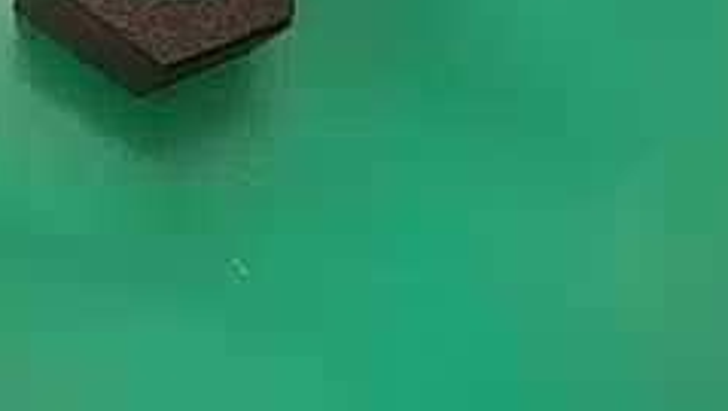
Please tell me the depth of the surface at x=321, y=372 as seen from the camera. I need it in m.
about 0.289 metres

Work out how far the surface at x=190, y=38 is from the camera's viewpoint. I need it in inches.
about 8.3 inches

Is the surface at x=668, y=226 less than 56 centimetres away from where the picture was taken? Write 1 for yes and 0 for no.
1

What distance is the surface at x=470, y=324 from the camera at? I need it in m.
about 0.329 metres

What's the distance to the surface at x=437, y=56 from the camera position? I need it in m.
about 0.321 metres

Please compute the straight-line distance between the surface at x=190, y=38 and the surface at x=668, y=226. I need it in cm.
about 32.0 centimetres

